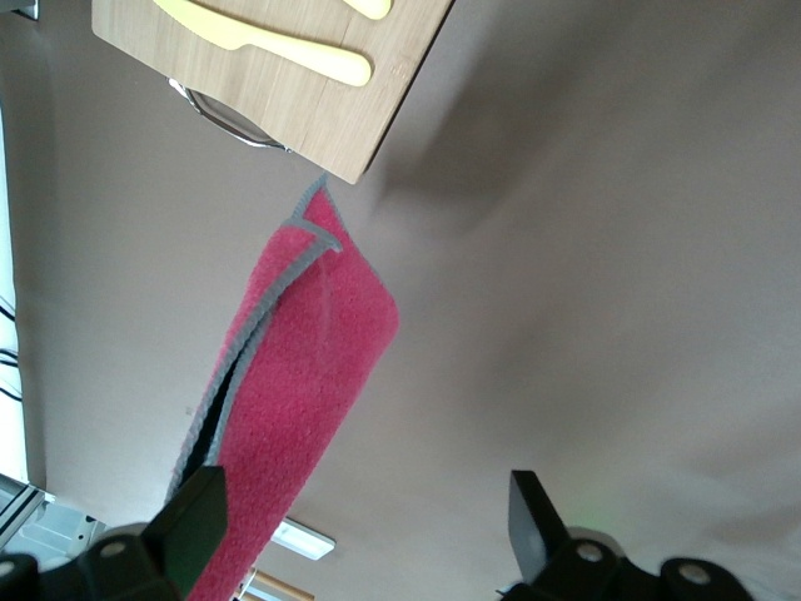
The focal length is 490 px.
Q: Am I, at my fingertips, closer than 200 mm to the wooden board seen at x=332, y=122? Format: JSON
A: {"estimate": false}
